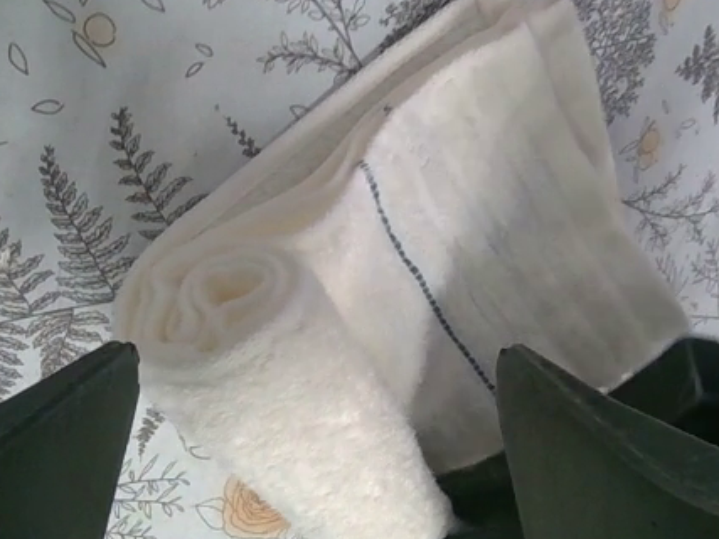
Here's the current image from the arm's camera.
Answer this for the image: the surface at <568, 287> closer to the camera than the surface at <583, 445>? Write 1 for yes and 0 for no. 0
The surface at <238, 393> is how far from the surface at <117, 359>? 3.5 cm
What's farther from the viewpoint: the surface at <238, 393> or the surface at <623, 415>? the surface at <238, 393>
